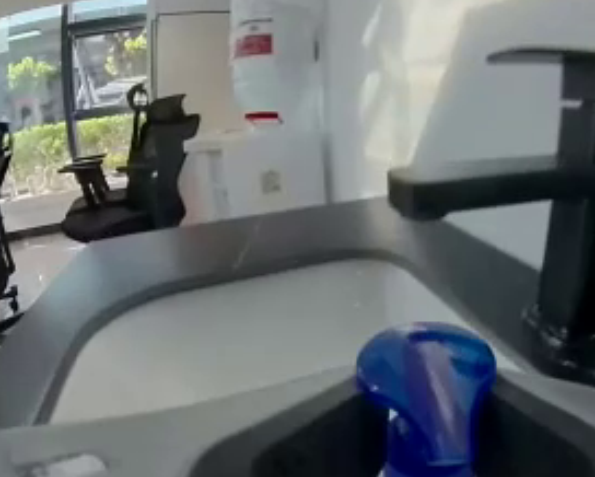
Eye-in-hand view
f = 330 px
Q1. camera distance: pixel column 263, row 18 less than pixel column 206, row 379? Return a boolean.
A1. false

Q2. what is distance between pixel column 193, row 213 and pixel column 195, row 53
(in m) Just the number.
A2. 1.550

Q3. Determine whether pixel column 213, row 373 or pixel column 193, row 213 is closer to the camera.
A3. pixel column 213, row 373

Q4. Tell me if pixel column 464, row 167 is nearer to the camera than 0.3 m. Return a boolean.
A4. true

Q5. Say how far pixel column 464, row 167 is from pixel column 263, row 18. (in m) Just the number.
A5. 0.912

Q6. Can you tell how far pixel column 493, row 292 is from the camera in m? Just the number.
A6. 0.245

